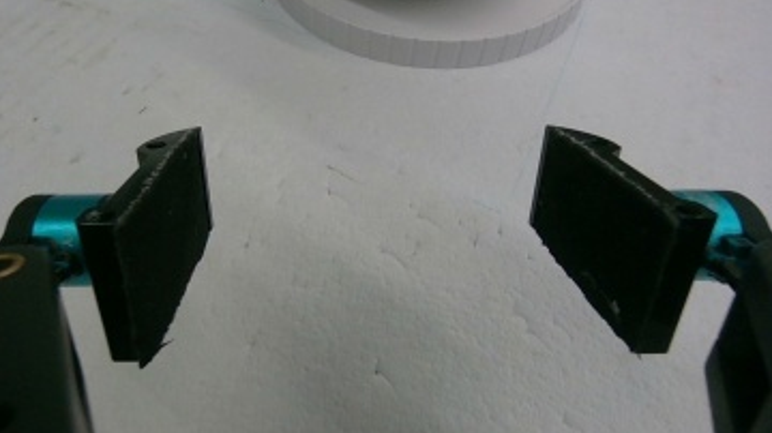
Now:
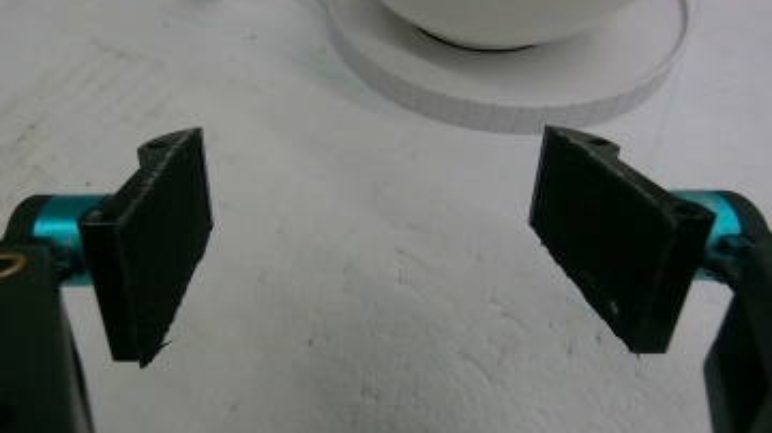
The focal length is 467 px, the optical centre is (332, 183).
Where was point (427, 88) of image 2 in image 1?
[356, 27]
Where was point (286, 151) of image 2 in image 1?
[226, 86]
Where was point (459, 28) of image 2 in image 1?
out of view
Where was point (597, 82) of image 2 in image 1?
[508, 20]
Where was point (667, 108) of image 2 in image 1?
[571, 45]
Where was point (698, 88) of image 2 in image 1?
[598, 29]
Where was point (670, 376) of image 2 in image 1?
hidden
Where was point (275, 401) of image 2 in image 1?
[214, 293]
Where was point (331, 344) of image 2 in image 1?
[265, 244]
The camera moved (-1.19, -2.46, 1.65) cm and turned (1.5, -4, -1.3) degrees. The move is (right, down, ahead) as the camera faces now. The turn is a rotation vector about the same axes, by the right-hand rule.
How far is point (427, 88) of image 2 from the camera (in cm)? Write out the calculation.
Match in image 1: (356, 27)
Lens distortion: small
With the camera's turn undone = (356, 27) rotated by (-1.5, 4, 1.3) degrees = (392, 40)
Parallax in y = 40 - 88 = -48 px
Pixels from centre = 40 - 183 = -143 px
Depth = (focal length · move down - pixels from centre · move ahead) / parallax = (467 · (-2.46) - (-143) · 1.65) / (-48) = (-1148.82 - (-235.95)) / (-48) = -912.87 / (-48) = 19.0 cm
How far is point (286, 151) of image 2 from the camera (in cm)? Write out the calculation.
Match in image 1: (226, 86)
Lens distortion: small
With the camera's turn undone = (226, 86) rotated by (-1.5, 4, 1.3) degrees = (262, 98)
Parallax in y = 98 - 151 = -53 px
Pixels from centre = 98 - 183 = -85 px
Depth = (focal length · move down - pixels from centre · move ahead) / parallax = (467 · (-2.46) - (-85) · 1.65) / (-53) = (-1148.82 - (-140.25)) / (-53) = -1008.57 / (-53) = 19.0 cm
